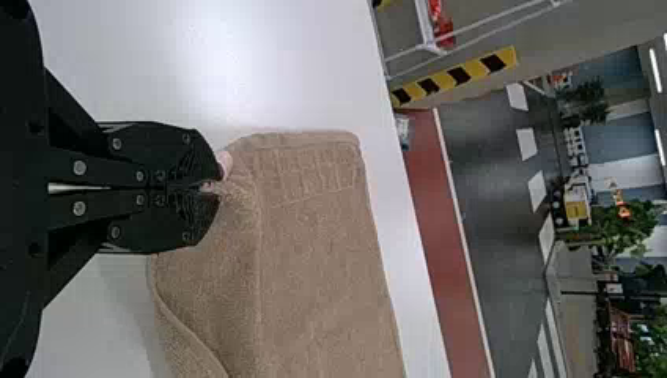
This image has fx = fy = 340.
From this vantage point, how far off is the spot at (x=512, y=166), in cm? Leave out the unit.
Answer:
519.3
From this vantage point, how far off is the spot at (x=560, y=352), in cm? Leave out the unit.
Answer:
546.3
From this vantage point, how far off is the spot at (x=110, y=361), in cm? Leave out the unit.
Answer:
23.0
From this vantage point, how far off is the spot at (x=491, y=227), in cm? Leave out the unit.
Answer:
381.0
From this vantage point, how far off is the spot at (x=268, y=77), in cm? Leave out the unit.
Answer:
36.9
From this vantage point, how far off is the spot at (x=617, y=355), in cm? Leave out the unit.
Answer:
839.9
